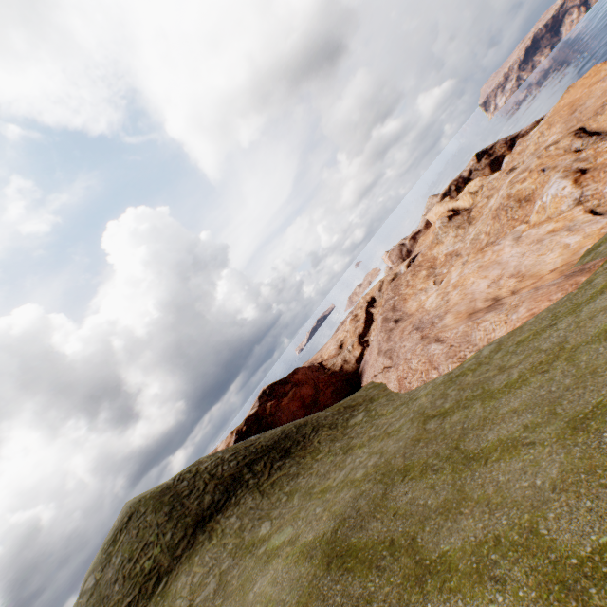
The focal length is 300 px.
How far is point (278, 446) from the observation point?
22.1m

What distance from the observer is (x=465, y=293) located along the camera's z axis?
22172 mm

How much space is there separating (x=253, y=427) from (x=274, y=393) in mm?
5871

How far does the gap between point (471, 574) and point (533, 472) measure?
2241mm

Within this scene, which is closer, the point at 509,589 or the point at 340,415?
the point at 509,589

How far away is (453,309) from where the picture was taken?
70.3 feet

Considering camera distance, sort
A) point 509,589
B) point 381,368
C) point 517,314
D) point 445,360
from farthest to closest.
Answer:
point 381,368 → point 445,360 → point 517,314 → point 509,589

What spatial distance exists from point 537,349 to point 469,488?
5954 millimetres

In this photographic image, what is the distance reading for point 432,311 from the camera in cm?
2483

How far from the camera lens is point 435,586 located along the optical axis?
554cm

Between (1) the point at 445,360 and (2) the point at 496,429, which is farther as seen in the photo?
(1) the point at 445,360

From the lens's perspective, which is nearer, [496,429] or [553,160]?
[496,429]

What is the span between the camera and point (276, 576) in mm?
9602

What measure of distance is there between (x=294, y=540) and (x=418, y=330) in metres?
17.2

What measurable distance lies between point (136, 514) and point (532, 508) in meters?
24.3

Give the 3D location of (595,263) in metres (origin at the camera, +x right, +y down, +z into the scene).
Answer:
(11.73, -1.62, 12.20)

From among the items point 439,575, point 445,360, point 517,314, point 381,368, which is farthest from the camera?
point 381,368

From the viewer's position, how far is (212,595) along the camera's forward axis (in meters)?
12.7

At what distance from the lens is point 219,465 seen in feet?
72.9

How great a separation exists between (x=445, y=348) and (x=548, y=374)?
29.9 feet

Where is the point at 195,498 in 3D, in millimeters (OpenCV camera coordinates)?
(-7016, 12703, 19781)

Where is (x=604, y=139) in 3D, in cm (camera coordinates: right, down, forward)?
(2080, -1130, 2097)

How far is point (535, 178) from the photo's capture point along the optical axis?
23328 millimetres
